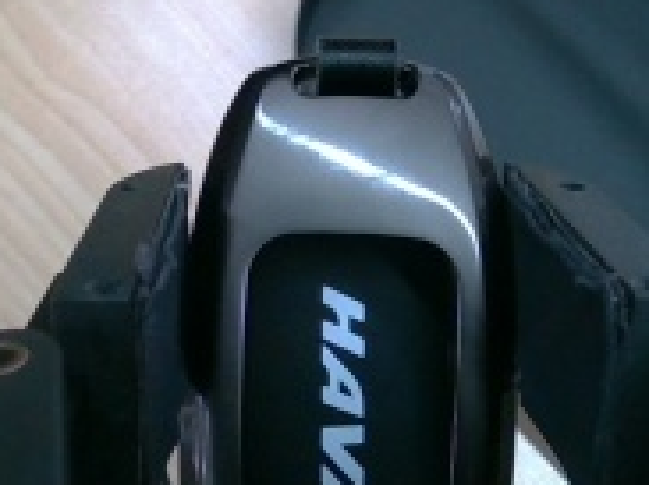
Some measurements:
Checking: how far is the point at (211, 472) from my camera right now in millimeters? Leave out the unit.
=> 89
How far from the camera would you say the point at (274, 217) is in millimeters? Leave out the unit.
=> 88
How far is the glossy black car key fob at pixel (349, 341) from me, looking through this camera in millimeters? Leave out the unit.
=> 87
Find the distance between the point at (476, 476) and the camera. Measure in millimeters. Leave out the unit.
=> 88
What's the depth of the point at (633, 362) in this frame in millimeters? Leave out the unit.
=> 73
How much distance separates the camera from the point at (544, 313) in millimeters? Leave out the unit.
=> 86
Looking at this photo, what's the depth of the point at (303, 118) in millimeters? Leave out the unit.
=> 95
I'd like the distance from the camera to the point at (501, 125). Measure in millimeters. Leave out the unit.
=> 265
